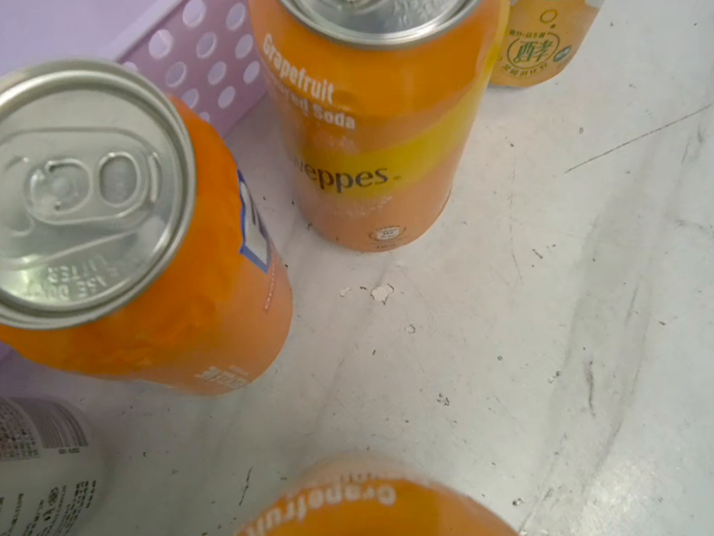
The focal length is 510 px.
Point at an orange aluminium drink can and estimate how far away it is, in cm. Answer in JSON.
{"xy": [95, 232], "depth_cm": 9.5}
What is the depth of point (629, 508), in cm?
19.0
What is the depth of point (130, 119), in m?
0.100
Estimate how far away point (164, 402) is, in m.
0.200
